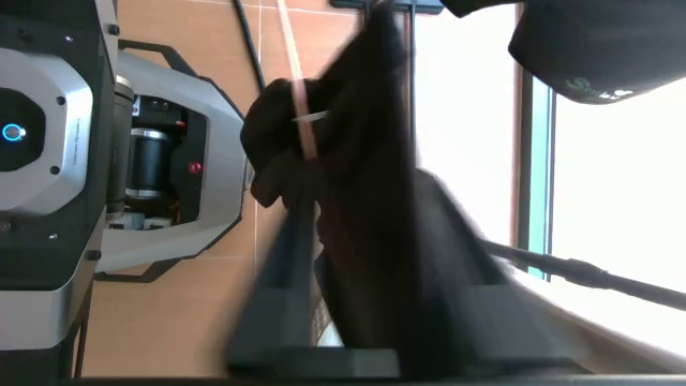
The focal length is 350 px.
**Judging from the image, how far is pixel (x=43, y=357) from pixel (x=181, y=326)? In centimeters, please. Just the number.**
90.3

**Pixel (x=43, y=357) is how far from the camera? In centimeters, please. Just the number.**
28.6

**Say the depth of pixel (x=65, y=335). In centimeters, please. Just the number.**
29.7

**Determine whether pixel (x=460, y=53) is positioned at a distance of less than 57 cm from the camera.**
No

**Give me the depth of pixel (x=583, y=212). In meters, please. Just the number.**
1.254

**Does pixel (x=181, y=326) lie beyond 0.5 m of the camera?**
Yes

